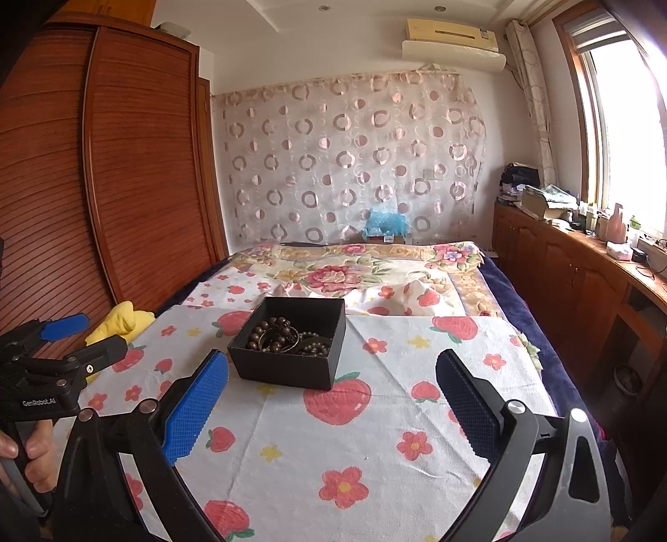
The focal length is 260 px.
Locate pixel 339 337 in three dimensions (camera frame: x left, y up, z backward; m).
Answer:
(-0.010, -0.076, -0.343)

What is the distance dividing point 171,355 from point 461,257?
1.339 metres

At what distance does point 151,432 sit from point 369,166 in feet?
7.050

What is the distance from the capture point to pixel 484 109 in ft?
4.908

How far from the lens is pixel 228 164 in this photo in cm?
205.9

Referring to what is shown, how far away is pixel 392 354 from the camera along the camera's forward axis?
337mm

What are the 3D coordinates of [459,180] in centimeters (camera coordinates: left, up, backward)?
(-103.7, 82.1, -180.4)

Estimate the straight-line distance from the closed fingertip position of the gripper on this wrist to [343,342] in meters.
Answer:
0.249

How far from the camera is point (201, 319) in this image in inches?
17.85

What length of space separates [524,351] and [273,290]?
101.2cm

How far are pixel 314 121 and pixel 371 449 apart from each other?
86.00 inches

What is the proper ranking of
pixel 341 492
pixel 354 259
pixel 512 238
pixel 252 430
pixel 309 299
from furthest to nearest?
pixel 512 238 → pixel 354 259 → pixel 309 299 → pixel 252 430 → pixel 341 492

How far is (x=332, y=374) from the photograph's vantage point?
295 mm

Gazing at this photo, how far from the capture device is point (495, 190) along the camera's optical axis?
70.06 inches

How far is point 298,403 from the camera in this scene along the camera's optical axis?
27.5cm

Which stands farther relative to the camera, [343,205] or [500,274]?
[343,205]

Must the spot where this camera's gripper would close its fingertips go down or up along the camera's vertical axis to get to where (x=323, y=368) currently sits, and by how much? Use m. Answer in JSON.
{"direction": "down", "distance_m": 0.059}

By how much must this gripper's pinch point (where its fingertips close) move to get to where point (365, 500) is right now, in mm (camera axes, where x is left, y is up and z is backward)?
(-28, -156, -34)

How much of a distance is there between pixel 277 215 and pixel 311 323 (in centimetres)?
199.7

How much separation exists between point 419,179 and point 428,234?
18.56 inches

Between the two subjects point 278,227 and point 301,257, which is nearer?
point 301,257

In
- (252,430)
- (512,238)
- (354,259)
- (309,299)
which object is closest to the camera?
(252,430)

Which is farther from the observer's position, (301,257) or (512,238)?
(512,238)

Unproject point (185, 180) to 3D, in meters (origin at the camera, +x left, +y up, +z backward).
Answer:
(0.759, 0.519, -1.099)

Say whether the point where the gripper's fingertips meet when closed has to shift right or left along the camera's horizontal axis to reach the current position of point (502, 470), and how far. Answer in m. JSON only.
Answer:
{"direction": "right", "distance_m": 0.039}

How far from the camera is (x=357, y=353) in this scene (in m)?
0.346

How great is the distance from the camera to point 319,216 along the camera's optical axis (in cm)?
216.5
